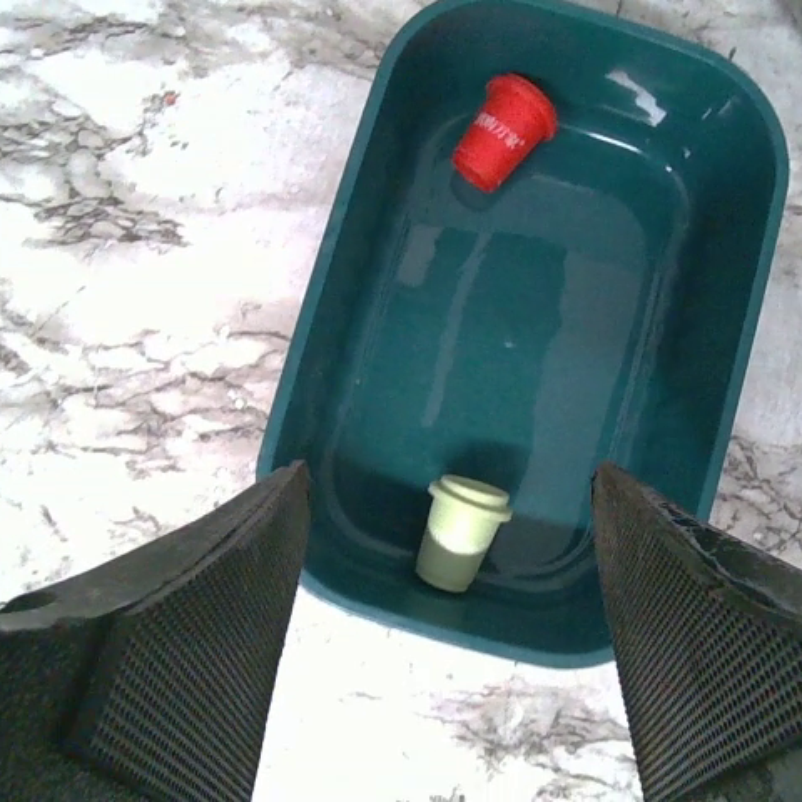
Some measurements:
After applying np.flipud to the image, which would appear lower, the red capsule at (505, 132) or the green capsule at (456, 535)?
the red capsule
As a diptych made by cutting this image in two, which panel omits the part of the storage basket at (573, 319), left or right?
left
